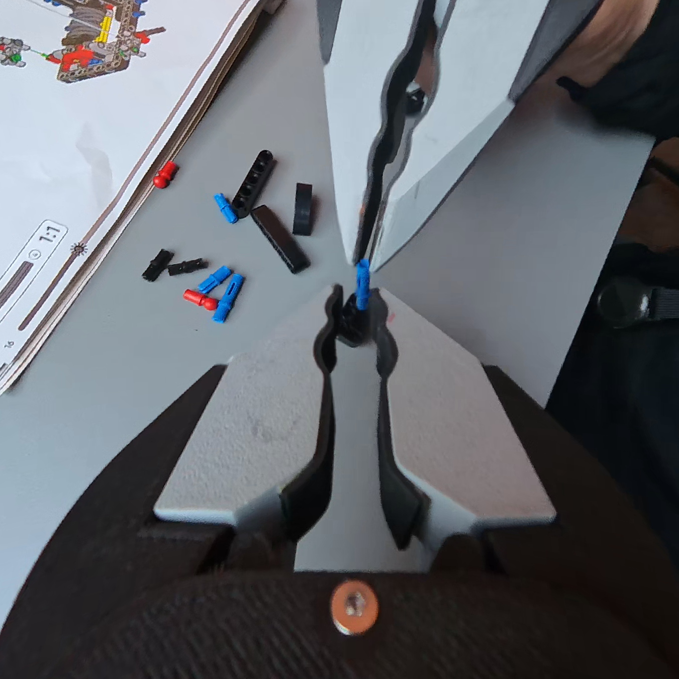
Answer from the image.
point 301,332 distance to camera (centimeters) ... 10.7
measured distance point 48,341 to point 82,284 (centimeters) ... 2.8
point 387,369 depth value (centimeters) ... 10.4
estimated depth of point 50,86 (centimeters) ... 19.8
